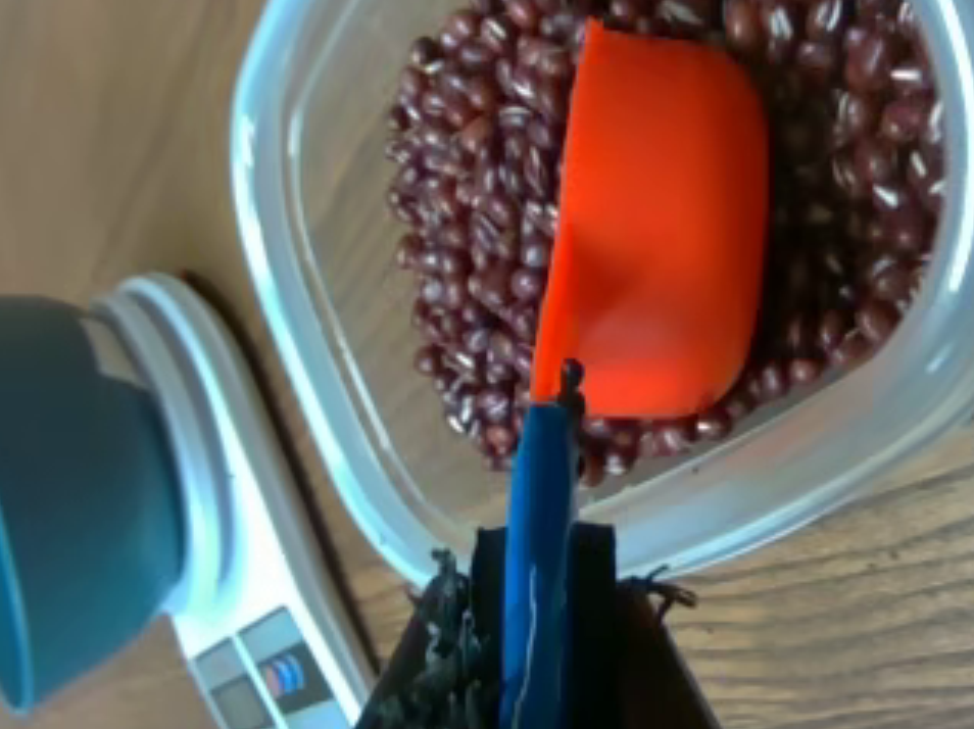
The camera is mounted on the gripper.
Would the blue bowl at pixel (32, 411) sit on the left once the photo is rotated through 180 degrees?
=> no
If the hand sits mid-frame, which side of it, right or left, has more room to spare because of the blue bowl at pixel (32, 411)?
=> right
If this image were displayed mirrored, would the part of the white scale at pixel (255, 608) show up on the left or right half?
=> right
